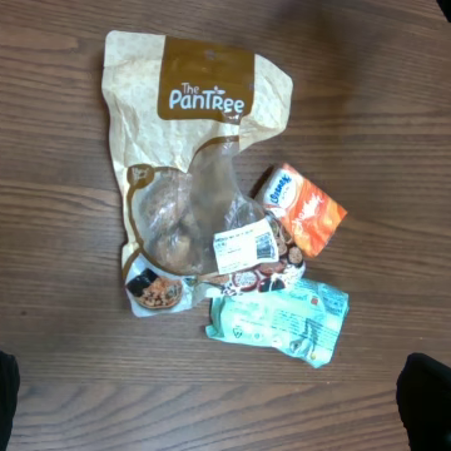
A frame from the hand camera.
When the orange packet at pixel (308, 213) is moved to the light-green packet at pixel (290, 320), is the motion up or down in the image? Answer: Down
For the gripper to line itself up with the orange packet at pixel (308, 213), does it need to move left or right? Answer: Right
What camera-frame translation would place the white barcode label at pixel (244, 246) exactly where the orange packet at pixel (308, 213) is (left/right, up/down, forward/back)? Answer: Right by 5.9 centimeters; up by 2.6 centimeters; forward by 4.2 centimeters
Quick check: is the end effector to the left of the light-green packet at pixel (290, 320)? Answer: Yes
Does pushing the gripper 9 centimeters ahead make its fingertips undershoot the light-green packet at pixel (290, 320)? Answer: Yes
